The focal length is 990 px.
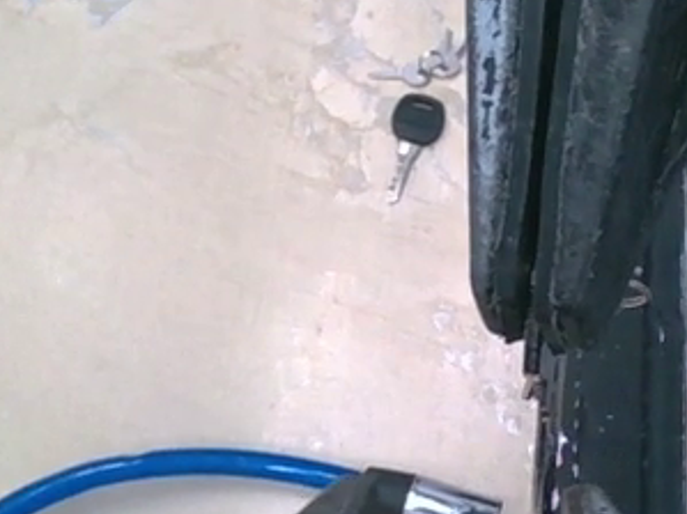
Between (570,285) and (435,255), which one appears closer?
(570,285)

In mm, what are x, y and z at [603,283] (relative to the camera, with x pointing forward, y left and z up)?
(106, -29, -3)

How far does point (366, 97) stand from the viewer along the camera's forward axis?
532mm

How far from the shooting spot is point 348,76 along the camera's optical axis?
53.9 centimetres

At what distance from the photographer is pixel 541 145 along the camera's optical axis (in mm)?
105

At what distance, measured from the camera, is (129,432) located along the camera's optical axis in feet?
1.483

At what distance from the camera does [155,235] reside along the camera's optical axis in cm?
49.8

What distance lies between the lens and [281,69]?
54.2 centimetres

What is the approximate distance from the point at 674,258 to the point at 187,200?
24.1 centimetres

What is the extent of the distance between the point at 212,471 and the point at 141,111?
19.9cm

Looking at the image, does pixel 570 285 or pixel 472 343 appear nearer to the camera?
pixel 570 285

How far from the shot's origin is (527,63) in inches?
4.03

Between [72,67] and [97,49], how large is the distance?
0.016 metres

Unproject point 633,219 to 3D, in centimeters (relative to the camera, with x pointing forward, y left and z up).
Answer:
(11.0, -3.3, 0.4)

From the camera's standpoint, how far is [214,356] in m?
0.467

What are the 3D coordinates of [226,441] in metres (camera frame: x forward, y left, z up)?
(0.447, 0.050, -0.082)

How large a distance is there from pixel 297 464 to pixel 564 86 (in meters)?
0.346

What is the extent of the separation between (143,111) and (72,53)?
0.172 feet

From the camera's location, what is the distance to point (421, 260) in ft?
1.594
